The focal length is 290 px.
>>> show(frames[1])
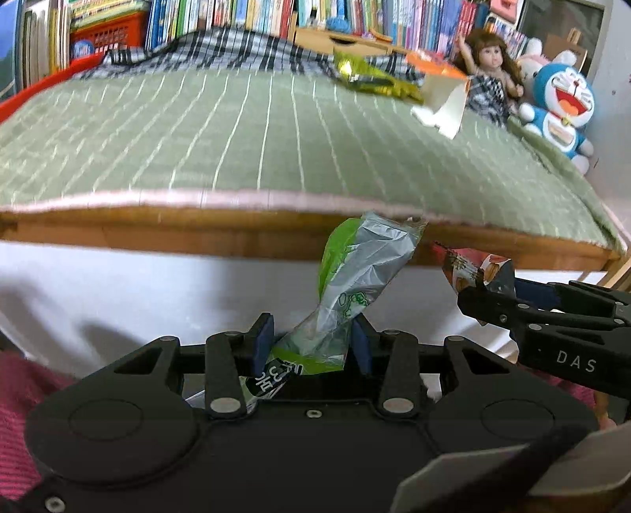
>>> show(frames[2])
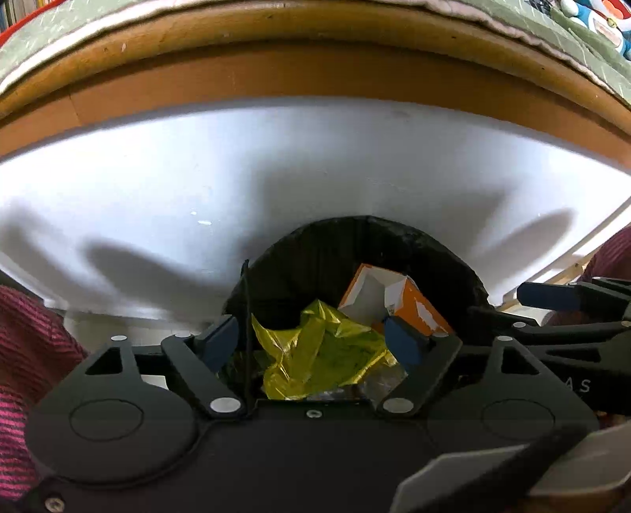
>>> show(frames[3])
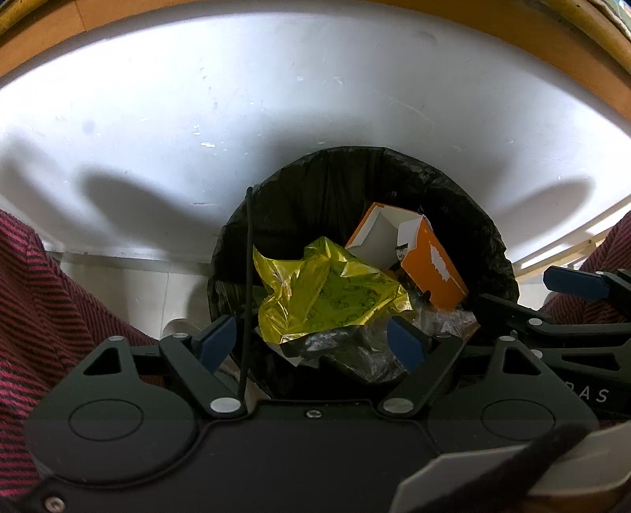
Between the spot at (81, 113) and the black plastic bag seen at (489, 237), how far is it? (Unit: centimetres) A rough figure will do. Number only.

44

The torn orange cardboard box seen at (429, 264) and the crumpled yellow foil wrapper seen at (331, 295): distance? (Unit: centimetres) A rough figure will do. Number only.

10

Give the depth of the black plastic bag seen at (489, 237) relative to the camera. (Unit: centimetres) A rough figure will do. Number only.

28

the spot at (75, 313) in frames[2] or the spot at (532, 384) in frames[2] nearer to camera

spot at (532, 384) in frames[2]

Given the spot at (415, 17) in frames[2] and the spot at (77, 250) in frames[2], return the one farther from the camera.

spot at (77, 250) in frames[2]

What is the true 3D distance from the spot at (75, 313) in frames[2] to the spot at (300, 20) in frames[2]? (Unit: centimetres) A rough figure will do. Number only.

86

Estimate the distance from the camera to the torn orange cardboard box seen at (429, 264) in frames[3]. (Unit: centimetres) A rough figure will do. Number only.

28

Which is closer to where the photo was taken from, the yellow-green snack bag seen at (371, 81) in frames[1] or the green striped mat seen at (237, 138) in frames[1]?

green striped mat

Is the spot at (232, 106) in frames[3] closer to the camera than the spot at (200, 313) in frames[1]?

yes

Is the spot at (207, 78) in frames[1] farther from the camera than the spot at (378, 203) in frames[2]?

yes

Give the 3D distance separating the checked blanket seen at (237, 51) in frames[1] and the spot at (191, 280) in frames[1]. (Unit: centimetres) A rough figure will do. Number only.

57

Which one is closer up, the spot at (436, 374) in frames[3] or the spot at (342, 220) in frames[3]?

spot at (436, 374) in frames[3]

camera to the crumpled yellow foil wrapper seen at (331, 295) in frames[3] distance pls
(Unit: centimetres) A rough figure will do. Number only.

27

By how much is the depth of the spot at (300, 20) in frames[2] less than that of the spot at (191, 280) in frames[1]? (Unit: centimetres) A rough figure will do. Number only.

19

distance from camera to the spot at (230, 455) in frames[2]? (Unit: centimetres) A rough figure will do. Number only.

4

